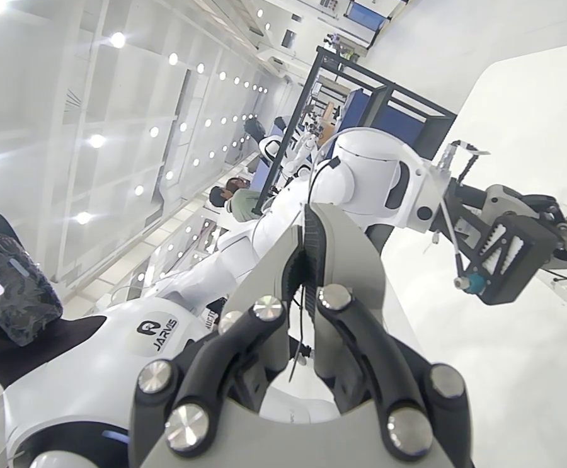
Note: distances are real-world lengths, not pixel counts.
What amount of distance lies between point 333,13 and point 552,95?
6.054 m

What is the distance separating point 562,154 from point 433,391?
1.771 ft

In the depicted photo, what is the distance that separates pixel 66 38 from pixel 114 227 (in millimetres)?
3212

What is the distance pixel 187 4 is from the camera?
5.017 metres

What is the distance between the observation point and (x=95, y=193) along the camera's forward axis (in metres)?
4.817

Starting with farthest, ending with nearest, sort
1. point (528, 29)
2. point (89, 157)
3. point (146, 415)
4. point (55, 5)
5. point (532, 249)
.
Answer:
point (89, 157) > point (55, 5) > point (528, 29) > point (532, 249) > point (146, 415)

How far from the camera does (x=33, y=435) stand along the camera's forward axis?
37.1 centimetres

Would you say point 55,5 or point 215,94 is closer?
point 55,5

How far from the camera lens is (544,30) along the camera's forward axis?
1497mm

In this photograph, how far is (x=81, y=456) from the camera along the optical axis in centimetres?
36.8

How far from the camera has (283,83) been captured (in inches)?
251.22

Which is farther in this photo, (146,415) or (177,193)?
(177,193)

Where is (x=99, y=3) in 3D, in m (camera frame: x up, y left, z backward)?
(2.873, 2.300, -3.512)

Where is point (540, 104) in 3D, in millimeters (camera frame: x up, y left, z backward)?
(226, -452, -500)

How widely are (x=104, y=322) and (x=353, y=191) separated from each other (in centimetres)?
45.9

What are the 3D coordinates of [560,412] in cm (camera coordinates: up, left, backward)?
(-19.3, -29.7, -30.3)

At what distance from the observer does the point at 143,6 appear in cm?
415.6

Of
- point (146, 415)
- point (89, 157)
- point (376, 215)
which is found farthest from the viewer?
point (89, 157)

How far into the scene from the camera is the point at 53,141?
3741 mm

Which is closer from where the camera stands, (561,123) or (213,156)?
(561,123)

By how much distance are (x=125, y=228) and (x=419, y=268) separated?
627.6 centimetres

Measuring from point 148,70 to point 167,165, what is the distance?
1.998m

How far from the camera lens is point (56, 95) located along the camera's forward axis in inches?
138.32
